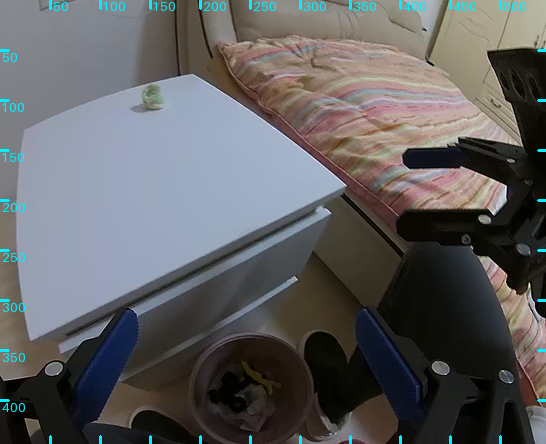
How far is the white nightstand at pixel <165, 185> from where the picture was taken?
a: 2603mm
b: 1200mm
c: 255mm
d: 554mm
c

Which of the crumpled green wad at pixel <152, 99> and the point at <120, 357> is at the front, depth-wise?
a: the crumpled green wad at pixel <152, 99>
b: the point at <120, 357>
b

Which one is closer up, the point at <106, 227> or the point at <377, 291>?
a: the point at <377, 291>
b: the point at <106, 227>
b

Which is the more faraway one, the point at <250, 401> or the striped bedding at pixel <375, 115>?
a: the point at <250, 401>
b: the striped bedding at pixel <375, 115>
b

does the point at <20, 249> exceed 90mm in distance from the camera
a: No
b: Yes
b

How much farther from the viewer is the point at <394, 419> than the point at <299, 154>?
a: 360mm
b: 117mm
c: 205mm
c

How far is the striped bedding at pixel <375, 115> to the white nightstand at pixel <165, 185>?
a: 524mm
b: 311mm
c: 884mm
a

